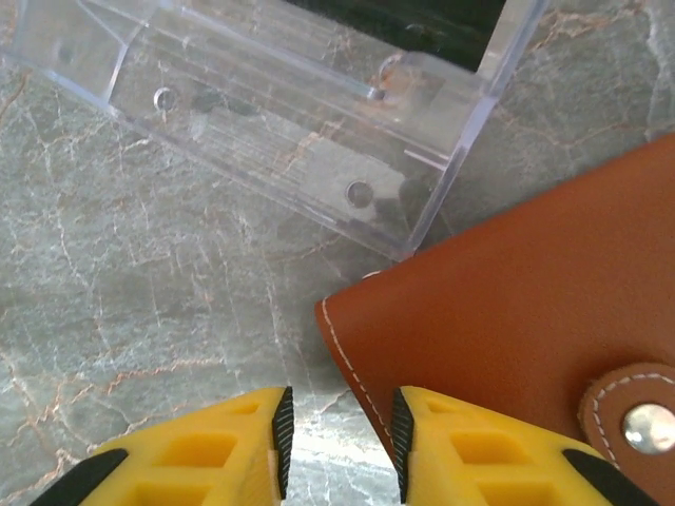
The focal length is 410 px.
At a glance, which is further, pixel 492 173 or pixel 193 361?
pixel 193 361

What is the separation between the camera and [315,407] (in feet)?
0.378

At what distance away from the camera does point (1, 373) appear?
136 mm

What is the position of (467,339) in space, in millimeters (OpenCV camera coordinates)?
(28, 20, 93)

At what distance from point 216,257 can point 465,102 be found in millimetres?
79

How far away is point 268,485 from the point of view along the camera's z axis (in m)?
0.073

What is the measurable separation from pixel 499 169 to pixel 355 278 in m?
0.046

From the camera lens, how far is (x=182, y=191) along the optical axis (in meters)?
0.118

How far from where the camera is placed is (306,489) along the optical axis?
0.386 ft

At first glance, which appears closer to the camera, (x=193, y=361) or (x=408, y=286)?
(x=408, y=286)

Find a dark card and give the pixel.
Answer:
[422, 16]

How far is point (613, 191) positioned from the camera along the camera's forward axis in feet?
0.288

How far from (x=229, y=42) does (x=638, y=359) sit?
125mm

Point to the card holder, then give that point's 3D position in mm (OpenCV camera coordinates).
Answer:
(527, 306), at (41, 12, 90)

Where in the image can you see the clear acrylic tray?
(264, 105)

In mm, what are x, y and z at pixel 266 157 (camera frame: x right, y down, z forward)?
(-21, -25, 112)

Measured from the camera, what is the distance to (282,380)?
4.59 inches

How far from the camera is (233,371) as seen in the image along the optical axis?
11.9 centimetres

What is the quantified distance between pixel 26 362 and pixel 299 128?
11.8 cm
